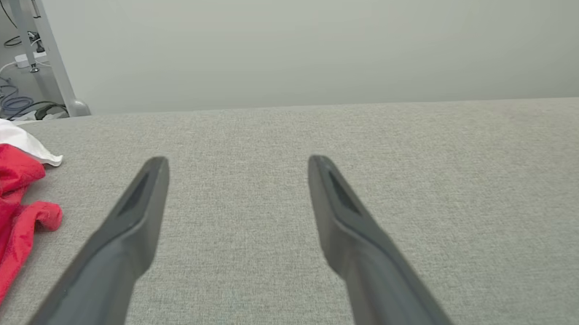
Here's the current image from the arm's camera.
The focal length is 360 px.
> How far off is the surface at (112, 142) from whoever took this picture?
38.3 centimetres.
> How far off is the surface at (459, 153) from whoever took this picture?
38.7 centimetres.
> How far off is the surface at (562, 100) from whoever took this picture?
51.2 centimetres.
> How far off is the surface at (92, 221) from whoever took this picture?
28.6 centimetres.
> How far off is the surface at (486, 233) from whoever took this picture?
30.2 centimetres.
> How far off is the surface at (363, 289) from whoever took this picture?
7.5 centimetres.
